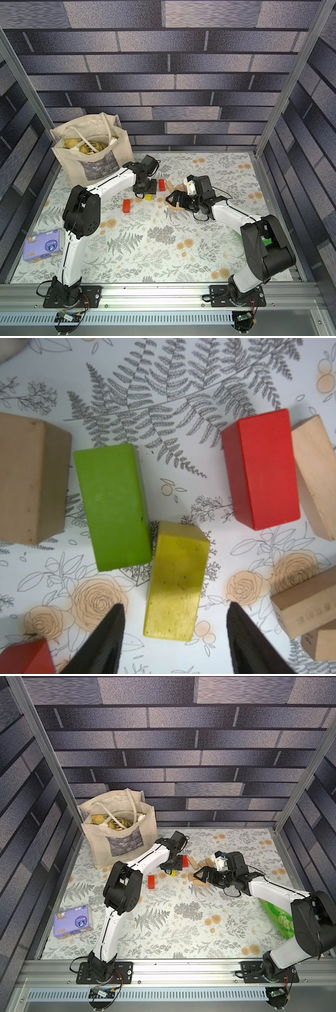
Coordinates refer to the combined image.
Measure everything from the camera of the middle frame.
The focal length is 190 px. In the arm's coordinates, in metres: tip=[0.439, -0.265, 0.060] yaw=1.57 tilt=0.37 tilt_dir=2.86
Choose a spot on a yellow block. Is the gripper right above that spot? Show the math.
Yellow block: pixel (177, 583)
Spot straight below the gripper: (170, 596)
Offset right in the picture ~ 0.004 m
Offset up in the picture ~ 0.008 m
Picture right, in the arm's axes = (cos(yaw), sin(yaw)) = (cos(1.57), sin(1.57)) = (0.001, 1.000)
Picture up, in the arm's axes = (-sin(yaw), cos(yaw)) = (-1.000, 0.001)
Move = offset right * picture right + offset up * picture up = 0.004 * (0.001, 1.000) + 0.008 * (-1.000, 0.001) = (-0.008, 0.004) m
Target = tip + move = (0.439, -0.265) + (-0.008, 0.004) = (0.431, -0.261) m
Length of the move = sqrt((-0.008)**2 + 0.004**2) = 0.009 m
Lined up (within 0.02 m)? 0.009 < 0.02, so yes
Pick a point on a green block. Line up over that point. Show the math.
Green block: pixel (113, 507)
Spot straight below the gripper: (170, 596)
Offset right in the picture ~ -0.029 m
Offset up in the picture ~ 0.049 m
Picture right, in the arm's axes = (cos(yaw), sin(yaw)) = (cos(1.57), sin(1.57)) = (0.001, 1.000)
Picture up, in the arm's axes = (-sin(yaw), cos(yaw)) = (-1.000, 0.001)
Move = offset right * picture right + offset up * picture up = -0.029 * (0.001, 1.000) + 0.049 * (-1.000, 0.001) = (-0.049, -0.029) m
Target = tip + move = (0.439, -0.265) + (-0.049, -0.029) = (0.390, -0.294) m
Length of the move = sqrt((-0.049)**2 + (-0.029)**2) = 0.057 m
Lined up before the move (within 0.02 m)? 0.057 >= 0.02, so no
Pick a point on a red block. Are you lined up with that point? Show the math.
Red block: pixel (265, 468)
Spot straight below the gripper: (170, 596)
Offset right in the picture ~ 0.052 m
Offset up in the picture ~ 0.068 m
Picture right, in the arm's axes = (cos(yaw), sin(yaw)) = (cos(1.57), sin(1.57)) = (0.001, 1.000)
Picture up, in the arm's axes = (-sin(yaw), cos(yaw)) = (-1.000, 0.001)
Move = offset right * picture right + offset up * picture up = 0.052 * (0.001, 1.000) + 0.068 * (-1.000, 0.001) = (-0.068, 0.052) m
Target = tip + move = (0.439, -0.265) + (-0.068, 0.052) = (0.371, -0.213) m
Length of the move = sqrt((-0.068)**2 + 0.052**2) = 0.086 m
Lined up (within 0.02 m)? 0.086 >= 0.02, so no
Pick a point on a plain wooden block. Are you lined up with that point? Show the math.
Plain wooden block: pixel (323, 477)
Spot straight below the gripper: (170, 596)
Offset right in the picture ~ 0.099 m
Offset up in the picture ~ 0.063 m
Picture right, in the arm's axes = (cos(yaw), sin(yaw)) = (cos(1.57), sin(1.57)) = (0.001, 1.000)
Picture up, in the arm's axes = (-sin(yaw), cos(yaw)) = (-1.000, 0.001)
Move = offset right * picture right + offset up * picture up = 0.099 * (0.001, 1.000) + 0.063 * (-1.000, 0.001) = (-0.063, 0.099) m
Target = tip + move = (0.439, -0.265) + (-0.063, 0.099) = (0.376, -0.166) m
Length of the move = sqrt((-0.063)**2 + 0.099**2) = 0.117 m
Lined up (within 0.02 m)? 0.117 >= 0.02, so no
